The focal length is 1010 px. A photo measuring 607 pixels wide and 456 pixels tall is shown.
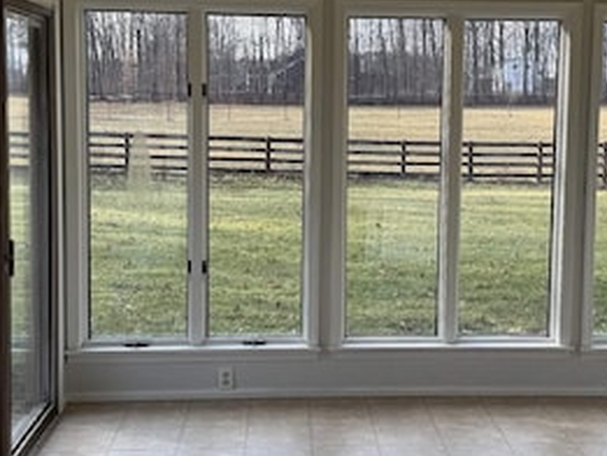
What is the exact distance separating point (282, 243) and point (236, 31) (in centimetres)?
118

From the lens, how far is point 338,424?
204 inches

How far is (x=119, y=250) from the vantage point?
561 centimetres

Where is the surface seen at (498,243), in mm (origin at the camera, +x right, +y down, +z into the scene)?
(1107, 85, 5676)

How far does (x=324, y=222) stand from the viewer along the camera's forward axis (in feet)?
18.2

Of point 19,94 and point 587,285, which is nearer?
point 19,94

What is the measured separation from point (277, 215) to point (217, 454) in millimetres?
1429

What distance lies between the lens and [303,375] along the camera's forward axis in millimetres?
5658

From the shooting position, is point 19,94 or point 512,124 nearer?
point 19,94

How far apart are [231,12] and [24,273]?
1.73 m

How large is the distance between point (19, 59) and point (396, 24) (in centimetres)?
199

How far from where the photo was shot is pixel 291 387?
566cm

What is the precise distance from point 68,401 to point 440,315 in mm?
2090

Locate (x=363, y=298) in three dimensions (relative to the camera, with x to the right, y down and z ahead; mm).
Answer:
(343, 398, 5696)

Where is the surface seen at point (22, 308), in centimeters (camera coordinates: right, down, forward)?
(-133, 38, 491)

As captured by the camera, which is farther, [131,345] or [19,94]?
[131,345]

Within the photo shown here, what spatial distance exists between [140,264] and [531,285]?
2191 millimetres

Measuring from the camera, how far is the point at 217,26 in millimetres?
5453

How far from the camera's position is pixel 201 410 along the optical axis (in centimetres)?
545

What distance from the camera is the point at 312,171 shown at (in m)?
5.52

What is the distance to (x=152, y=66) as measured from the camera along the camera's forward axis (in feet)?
17.9
